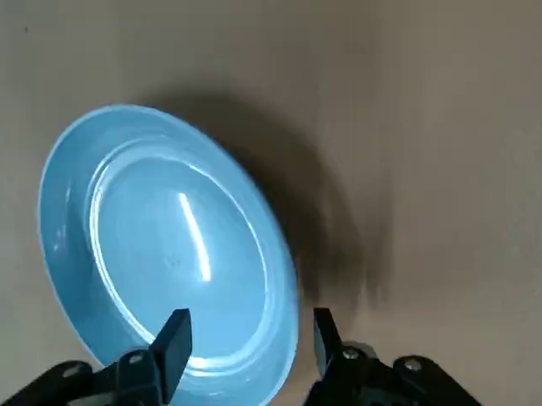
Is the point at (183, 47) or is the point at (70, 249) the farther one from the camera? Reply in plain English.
It's the point at (70, 249).
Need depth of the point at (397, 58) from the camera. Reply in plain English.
Its depth is about 126 mm.
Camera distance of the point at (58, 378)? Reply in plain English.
Looks like 95 mm.
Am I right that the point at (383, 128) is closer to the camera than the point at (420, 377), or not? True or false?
false
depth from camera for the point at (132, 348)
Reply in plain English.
Somewhere near 238 mm.
